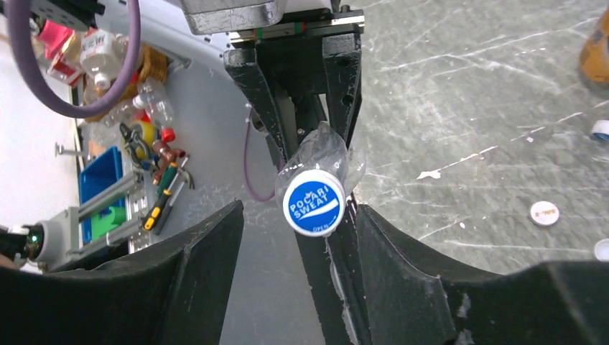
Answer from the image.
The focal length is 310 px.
Question: Listing them right to left as the camera sees them, which should I name first, the bottle at (153,97) or the blue-topped cap at (314,198)?
Answer: the blue-topped cap

Question: Suppose the robot wants the bottle at (153,97) to leave its view as fast as possible. Should it rotate the camera right or left?
Answer: right

